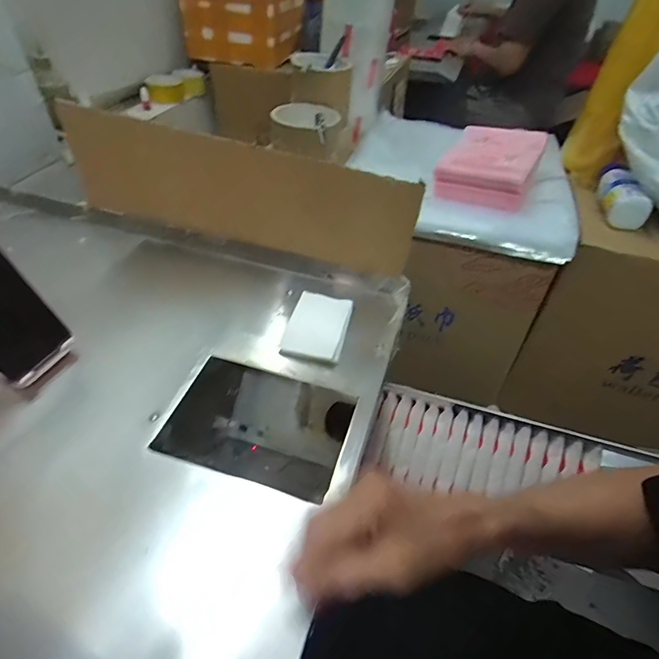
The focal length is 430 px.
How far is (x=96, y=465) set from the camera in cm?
63.8

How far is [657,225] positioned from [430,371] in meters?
0.388

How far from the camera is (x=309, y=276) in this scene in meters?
0.590

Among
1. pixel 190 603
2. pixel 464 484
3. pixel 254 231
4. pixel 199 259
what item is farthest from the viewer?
pixel 190 603

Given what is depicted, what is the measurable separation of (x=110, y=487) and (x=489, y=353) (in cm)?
64.4

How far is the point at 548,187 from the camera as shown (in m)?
0.600

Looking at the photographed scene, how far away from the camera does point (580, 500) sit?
12.64 inches

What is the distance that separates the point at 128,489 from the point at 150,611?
7.73 inches

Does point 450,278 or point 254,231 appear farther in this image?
point 450,278

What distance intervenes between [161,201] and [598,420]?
2.560 ft

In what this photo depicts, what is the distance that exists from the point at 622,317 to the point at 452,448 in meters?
0.341

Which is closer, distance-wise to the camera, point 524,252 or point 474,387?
point 524,252

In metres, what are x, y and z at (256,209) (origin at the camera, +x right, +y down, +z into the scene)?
(-0.094, -0.154, 0.548)

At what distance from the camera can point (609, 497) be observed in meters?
0.325

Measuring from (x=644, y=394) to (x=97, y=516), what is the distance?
2.840 ft

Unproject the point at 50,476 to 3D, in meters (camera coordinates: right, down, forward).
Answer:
(-0.390, 0.206, 0.596)

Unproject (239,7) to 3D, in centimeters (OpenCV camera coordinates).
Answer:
(-21.9, -78.3, 103.6)

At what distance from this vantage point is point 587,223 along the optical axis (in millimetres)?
580

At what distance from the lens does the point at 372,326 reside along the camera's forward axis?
584 mm

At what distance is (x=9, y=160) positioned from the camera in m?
0.721

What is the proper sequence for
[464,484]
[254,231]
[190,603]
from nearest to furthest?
[464,484] < [254,231] < [190,603]

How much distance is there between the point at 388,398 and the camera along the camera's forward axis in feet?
1.647

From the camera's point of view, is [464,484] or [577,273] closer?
[464,484]
